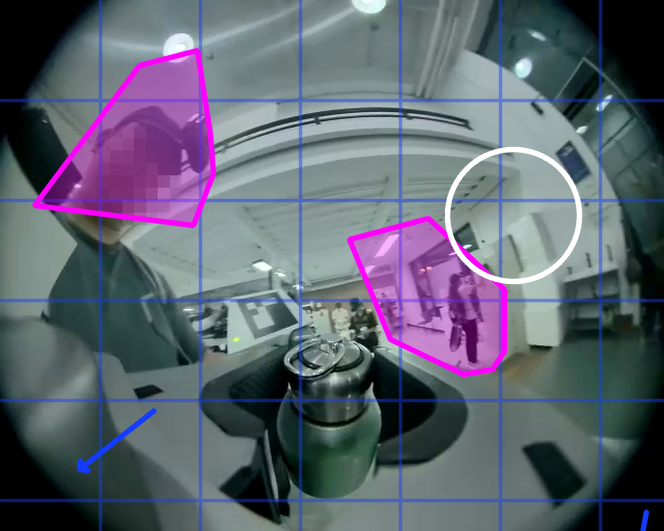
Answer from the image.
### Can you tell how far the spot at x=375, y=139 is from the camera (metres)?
1.18 m

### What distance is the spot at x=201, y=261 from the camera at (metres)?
2.77 m

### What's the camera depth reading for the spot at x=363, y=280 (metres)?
5.74 m

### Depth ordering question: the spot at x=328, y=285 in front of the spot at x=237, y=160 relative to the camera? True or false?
false

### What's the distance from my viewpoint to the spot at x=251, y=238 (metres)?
2.21 m

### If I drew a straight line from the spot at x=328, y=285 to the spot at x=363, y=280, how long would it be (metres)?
1.33 m

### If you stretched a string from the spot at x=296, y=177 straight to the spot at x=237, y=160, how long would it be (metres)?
0.59 m

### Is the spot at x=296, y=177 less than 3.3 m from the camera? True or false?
true

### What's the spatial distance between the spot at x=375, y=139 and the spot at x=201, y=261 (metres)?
3.66 m

